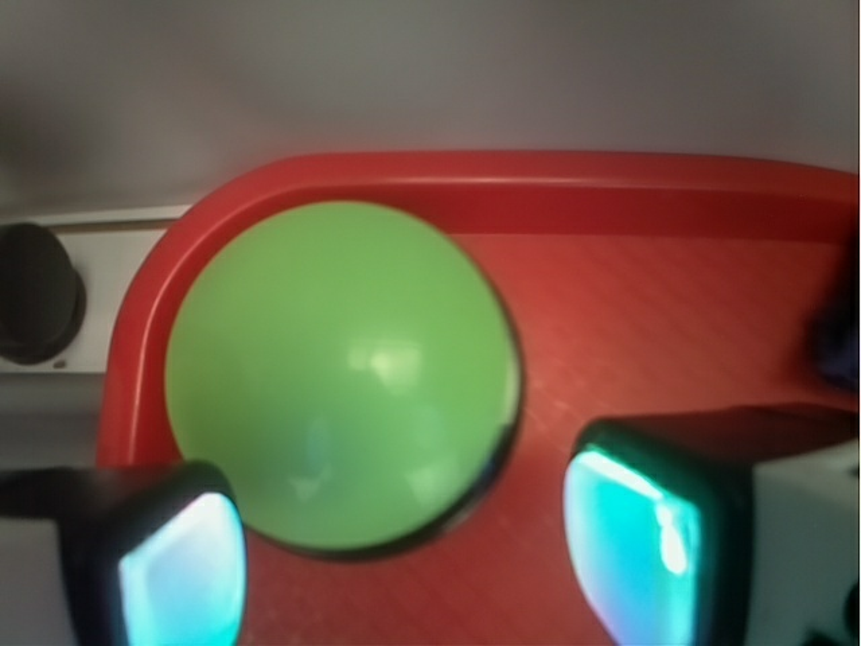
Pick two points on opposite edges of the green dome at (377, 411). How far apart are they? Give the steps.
Physical size ≈ 7.2 cm
Edges: (224, 248), (463, 503)
Apparent size = √((463 - 224)² + (503 - 248)²) = 349 px
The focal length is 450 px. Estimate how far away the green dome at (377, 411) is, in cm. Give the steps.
Distance = focal length × physical size / apparent size = 450 × 7.2 / 349 = 9.3 cm
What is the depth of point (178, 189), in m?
0.13
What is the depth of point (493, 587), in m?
0.11
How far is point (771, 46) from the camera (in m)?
0.09
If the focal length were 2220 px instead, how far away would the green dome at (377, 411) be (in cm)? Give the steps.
Distance = focal length × physical size / apparent size = 2220 × 7.2 / 349 = 45.8 cm
